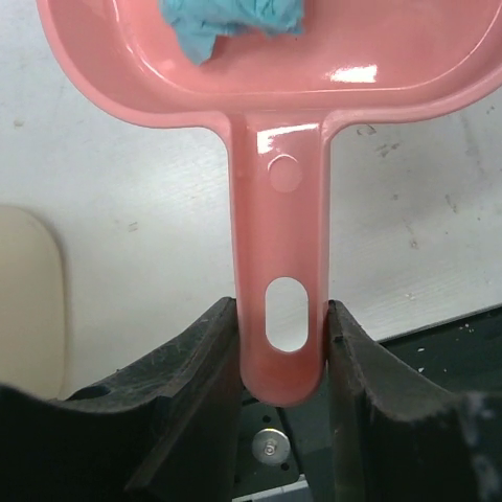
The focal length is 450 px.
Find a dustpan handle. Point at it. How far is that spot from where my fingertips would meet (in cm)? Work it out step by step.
Where the fingertips would meet: at (282, 308), depth ≈ 14.9 cm
Dustpan handle: at (277, 146), depth ≈ 11.5 cm
Forward = object depth - fingertip depth = 11.5 - 14.9 = -3.4 cm
Right of the fingertips ≈ 0.0 cm
Down from the fingertips ≈ -4.5 cm
Total distance = √(forward² + right² + down²) = √((-3.4)² + 0.0² + (-4.5)²) = 5.6 cm
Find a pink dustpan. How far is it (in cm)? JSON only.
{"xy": [391, 62], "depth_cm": 13.2}
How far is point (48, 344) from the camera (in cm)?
33.3
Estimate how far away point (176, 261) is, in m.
0.342
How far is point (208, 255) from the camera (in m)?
0.338
